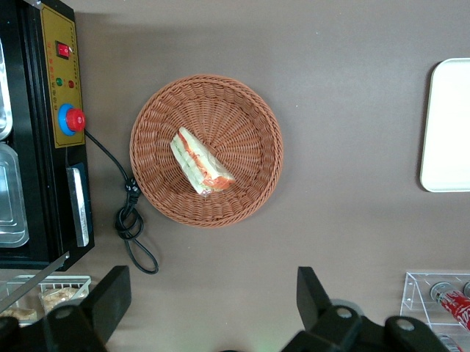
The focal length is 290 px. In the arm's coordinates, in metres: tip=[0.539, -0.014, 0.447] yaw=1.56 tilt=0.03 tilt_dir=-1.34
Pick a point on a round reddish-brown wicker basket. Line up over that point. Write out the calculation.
Round reddish-brown wicker basket: at (250, 110)
Going straight down, the gripper lands at: (236, 169)
Error right in the image ≈ 0.029 m
Error up in the image ≈ 0.116 m
Image right, in the arm's axes = (cos(yaw), sin(yaw)) = (cos(1.56), sin(1.56)) = (0.011, 1.000)
Image up, in the arm's axes = (-sin(yaw), cos(yaw)) = (-1.000, 0.011)
Move = error right × image right + error up × image up = 0.029 × (0.011, 1.000) + 0.116 × (-1.000, 0.011) = (-0.116, 0.030) m
Target = tip + move = (0.539, -0.014) + (-0.116, 0.030) = (0.423, 0.016) m
Distance to move = √((-0.116)² + 0.030²) = 0.120 m
Lined up before moving (within 0.02 m)? 0.120 ≥ 0.02, so no
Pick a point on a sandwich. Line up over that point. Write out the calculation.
Sandwich: at (200, 162)
Going straight down, the gripper lands at: (236, 169)
Error right in the image ≈ -0.060 m
Error up in the image ≈ 0.024 m
Image right, in the arm's axes = (cos(yaw), sin(yaw)) = (cos(1.56), sin(1.56)) = (0.011, 1.000)
Image up, in the arm's axes = (-sin(yaw), cos(yaw)) = (-1.000, 0.011)
Move = error right × image right + error up × image up = -0.060 × (0.011, 1.000) + 0.024 × (-1.000, 0.011) = (-0.025, -0.060) m
Target = tip + move = (0.539, -0.014) + (-0.025, -0.060) = (0.514, -0.074) m
Distance to move = √((-0.025)² + (-0.060)²) = 0.065 m
Lined up before moving (within 0.02 m)? 0.065 ≥ 0.02, so no
